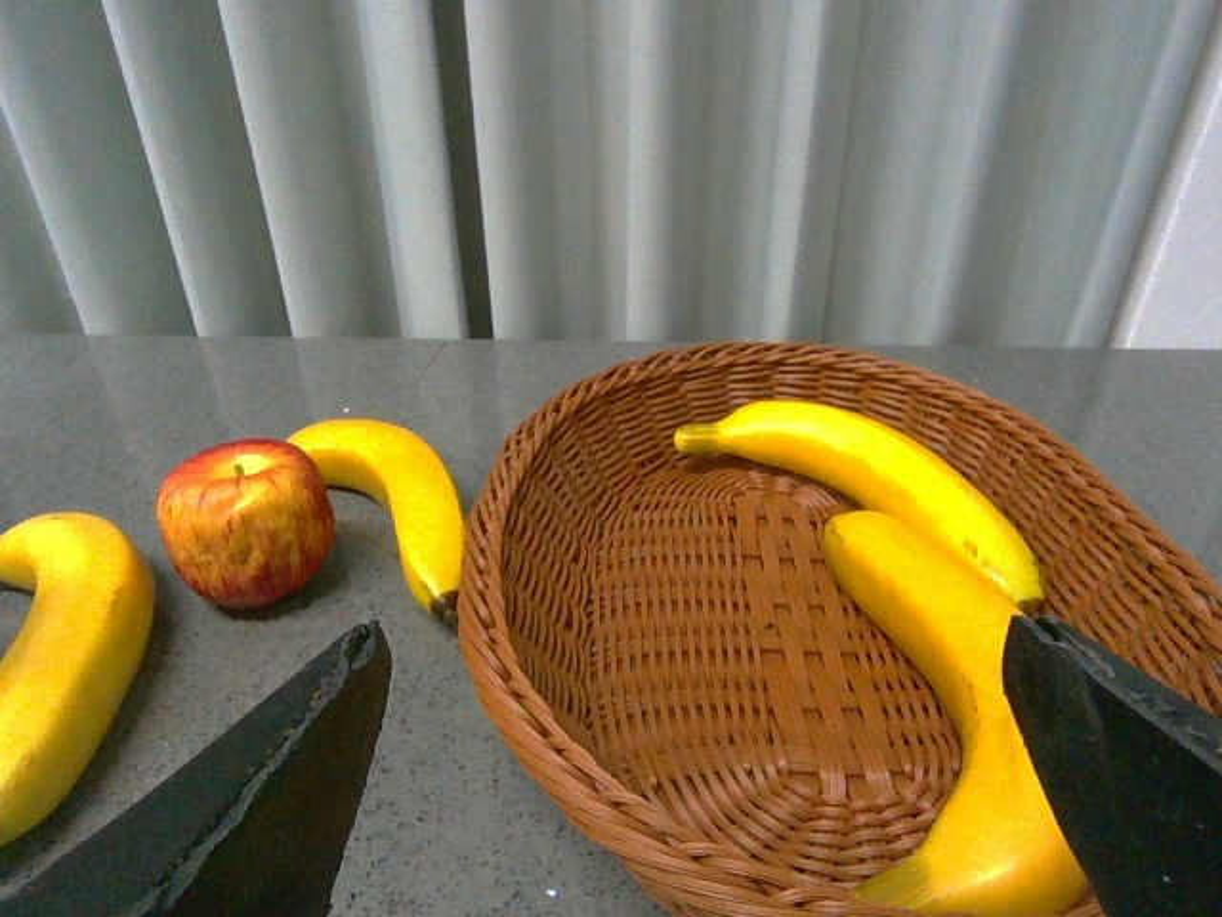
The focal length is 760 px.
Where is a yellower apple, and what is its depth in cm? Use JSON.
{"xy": [243, 507], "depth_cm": 31.7}
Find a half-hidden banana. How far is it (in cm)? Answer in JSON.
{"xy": [995, 858], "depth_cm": 19.1}
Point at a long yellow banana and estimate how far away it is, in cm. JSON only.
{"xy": [69, 663], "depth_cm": 26.9}
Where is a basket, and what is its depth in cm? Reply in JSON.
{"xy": [673, 660], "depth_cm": 30.0}
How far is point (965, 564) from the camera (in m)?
0.30
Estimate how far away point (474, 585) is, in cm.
25.6
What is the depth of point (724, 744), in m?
0.27
